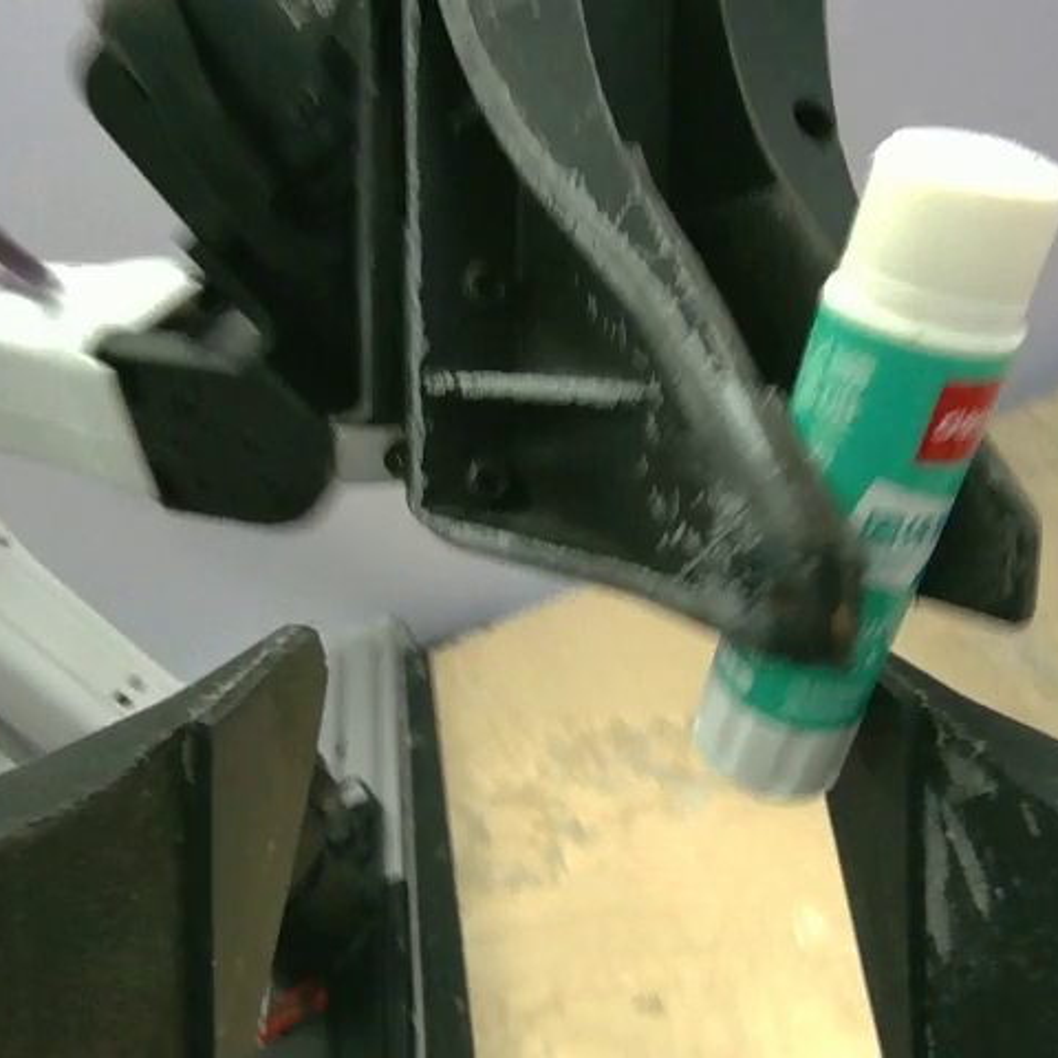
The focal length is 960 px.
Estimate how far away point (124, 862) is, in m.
0.083
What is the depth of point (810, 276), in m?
0.125
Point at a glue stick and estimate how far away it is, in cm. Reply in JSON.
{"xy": [918, 331], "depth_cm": 8.7}
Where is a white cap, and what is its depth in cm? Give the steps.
Location: (964, 203)
Edges: (923, 322), (985, 136)
Apparent size = sqrt((985 - 923)^2 + (322 - 136)^2) = 196 px
Real size: about 1.7 cm
Depth = focal length * real size / apparent size = 960 * 1.7 / 196 = 8.3 cm
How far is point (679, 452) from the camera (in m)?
0.100
